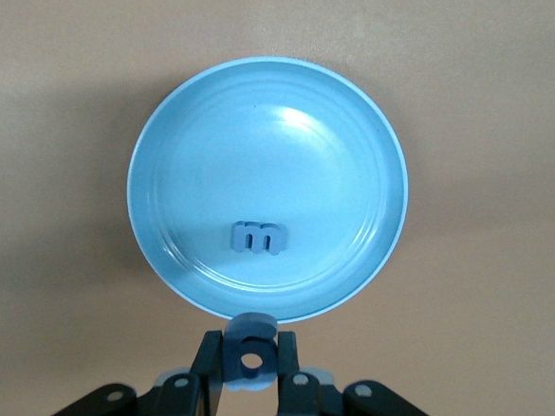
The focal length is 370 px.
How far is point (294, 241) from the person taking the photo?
29.1cm

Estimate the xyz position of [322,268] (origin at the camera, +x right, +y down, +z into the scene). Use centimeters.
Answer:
(3.6, 4.9, 29.7)

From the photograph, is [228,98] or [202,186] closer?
[228,98]

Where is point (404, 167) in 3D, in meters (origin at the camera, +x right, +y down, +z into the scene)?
(0.087, -0.028, 0.253)

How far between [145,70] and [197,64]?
0.036 m

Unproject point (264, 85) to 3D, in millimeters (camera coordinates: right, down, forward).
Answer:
(-9, -83, 249)

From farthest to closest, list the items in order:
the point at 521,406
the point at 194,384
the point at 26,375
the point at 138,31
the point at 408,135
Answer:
the point at 521,406 → the point at 26,375 → the point at 408,135 → the point at 138,31 → the point at 194,384

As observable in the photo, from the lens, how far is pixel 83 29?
24.2 centimetres

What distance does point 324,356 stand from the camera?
1.097 feet

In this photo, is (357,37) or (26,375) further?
(26,375)

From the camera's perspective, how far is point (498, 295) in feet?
1.050

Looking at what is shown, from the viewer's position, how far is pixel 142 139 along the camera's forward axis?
0.792 feet

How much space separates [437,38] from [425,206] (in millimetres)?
121

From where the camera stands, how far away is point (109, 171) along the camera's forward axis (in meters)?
0.272

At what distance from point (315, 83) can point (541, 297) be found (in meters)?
0.275

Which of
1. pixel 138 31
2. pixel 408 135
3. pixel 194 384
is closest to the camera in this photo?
pixel 194 384

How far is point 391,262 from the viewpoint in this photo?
306 millimetres

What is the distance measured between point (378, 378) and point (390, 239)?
0.157m

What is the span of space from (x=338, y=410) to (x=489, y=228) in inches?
9.88

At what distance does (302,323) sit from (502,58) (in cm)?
25.6

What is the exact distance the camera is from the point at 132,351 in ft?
1.063

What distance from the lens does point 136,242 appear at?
291 millimetres

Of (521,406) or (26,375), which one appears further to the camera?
(521,406)
